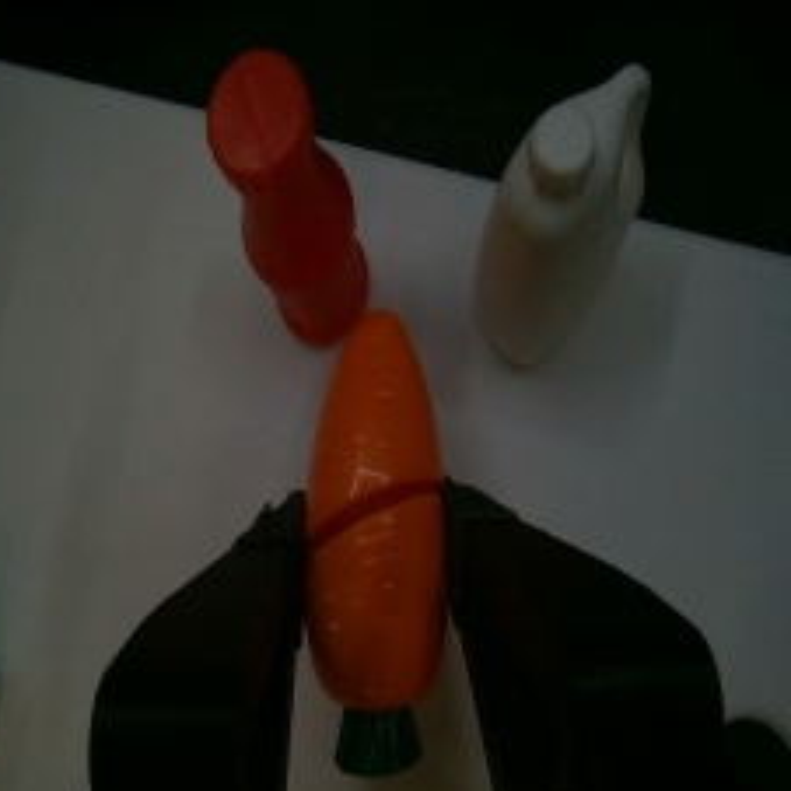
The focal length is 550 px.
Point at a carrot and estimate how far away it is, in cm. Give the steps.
Position in the image: (376, 617)
Endpoints: (309, 542), (442, 542)
Span in pixels = 442 - 309 = 133 px
True span ~ 2.9 cm
Depth = focal length * true span / span in pixels = 550 * 2.9 / 133 = 12.0 cm
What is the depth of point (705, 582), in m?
0.147
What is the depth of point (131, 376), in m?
0.189
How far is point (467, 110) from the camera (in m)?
0.177
